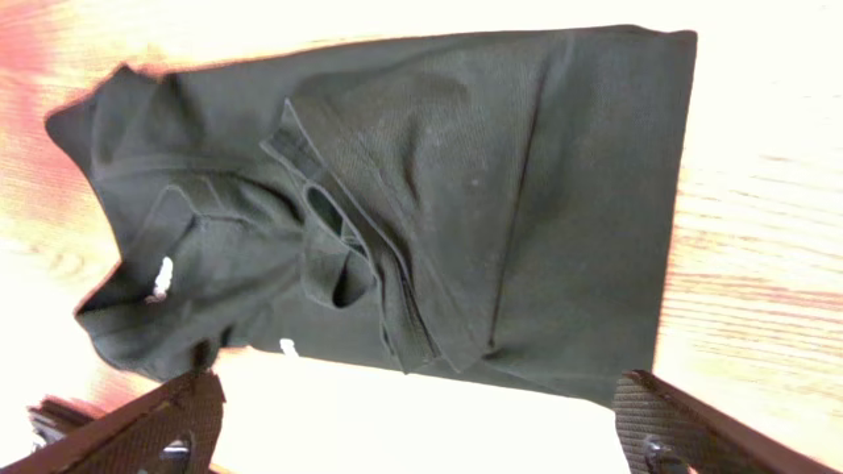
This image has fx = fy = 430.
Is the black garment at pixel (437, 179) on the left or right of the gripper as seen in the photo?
right

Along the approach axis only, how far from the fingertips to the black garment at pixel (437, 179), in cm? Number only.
15.3

